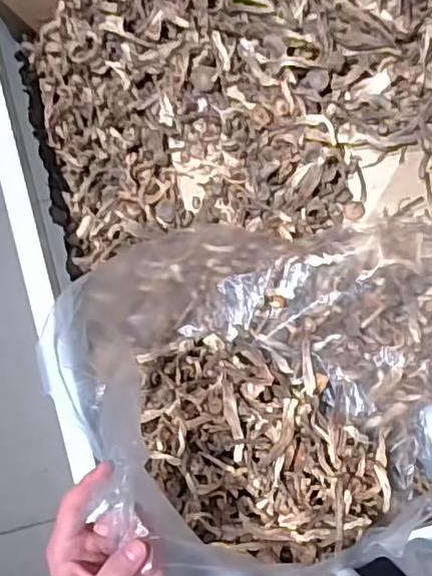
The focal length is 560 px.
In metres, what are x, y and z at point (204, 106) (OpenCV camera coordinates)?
(-0.005, -0.194, 0.703)

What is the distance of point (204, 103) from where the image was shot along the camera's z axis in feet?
2.31

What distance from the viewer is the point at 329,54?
63.5 cm

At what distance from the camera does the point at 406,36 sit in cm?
60.5

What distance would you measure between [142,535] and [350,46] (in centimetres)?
53.3

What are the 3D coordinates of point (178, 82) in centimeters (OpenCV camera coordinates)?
(-3.3, -22.0, 71.0)

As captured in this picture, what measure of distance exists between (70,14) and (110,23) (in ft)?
0.21

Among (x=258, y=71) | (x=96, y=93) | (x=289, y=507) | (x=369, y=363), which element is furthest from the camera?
(x=96, y=93)

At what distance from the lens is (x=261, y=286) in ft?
1.96

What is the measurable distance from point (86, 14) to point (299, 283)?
421mm

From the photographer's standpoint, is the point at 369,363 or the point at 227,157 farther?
the point at 227,157

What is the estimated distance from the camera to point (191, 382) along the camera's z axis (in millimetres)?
578

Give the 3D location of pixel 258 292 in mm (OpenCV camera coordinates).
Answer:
(48, 10, 598)

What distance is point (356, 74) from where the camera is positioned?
24.54 inches

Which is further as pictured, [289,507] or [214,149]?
[214,149]

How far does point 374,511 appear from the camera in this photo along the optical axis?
54.8cm

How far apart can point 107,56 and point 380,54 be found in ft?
1.06

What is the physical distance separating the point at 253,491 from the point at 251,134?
381mm

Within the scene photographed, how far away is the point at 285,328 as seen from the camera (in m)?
0.59

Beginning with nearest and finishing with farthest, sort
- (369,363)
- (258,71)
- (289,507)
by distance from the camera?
(289,507), (369,363), (258,71)

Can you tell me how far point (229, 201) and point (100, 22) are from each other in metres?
0.26

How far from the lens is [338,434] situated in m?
0.54

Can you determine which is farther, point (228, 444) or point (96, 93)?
point (96, 93)
